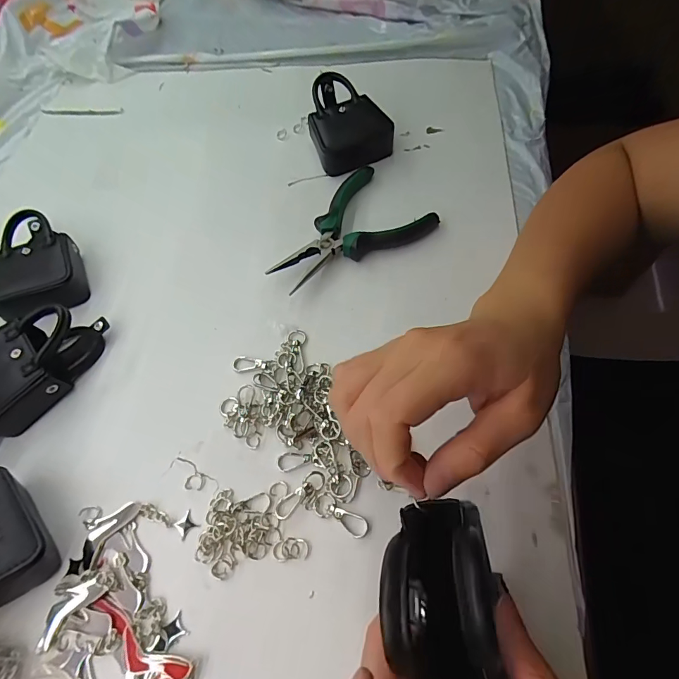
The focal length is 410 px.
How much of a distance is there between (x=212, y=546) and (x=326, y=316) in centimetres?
18.9

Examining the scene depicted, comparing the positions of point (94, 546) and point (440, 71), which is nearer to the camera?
point (94, 546)

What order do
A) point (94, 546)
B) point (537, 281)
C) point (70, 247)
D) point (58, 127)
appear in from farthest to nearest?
point (58, 127) > point (70, 247) > point (94, 546) > point (537, 281)

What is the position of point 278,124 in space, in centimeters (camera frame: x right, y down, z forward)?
(-7.0, -24.8, 47.0)

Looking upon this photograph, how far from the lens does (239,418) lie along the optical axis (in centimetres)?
30.2

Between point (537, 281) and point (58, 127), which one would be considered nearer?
point (537, 281)

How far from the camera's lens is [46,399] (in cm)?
31.3

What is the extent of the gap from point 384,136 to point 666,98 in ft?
4.25

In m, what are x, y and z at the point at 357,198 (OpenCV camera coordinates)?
(0.018, -0.142, 0.412)

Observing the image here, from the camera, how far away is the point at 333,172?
0.42m

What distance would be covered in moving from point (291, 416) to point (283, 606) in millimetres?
119

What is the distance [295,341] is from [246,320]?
5.3 cm

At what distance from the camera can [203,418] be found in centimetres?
31.3

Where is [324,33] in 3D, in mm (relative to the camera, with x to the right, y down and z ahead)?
(-22, -437, 583)

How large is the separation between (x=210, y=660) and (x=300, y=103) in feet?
1.69

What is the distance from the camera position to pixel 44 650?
0.806ft

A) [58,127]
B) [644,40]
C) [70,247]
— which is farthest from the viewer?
[644,40]

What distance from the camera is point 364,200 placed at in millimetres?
418

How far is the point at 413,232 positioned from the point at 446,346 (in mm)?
214

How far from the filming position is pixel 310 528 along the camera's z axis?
10.61 inches

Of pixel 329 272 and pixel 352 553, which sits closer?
pixel 352 553

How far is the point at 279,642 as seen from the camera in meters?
0.24

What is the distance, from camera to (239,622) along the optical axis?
0.25 metres
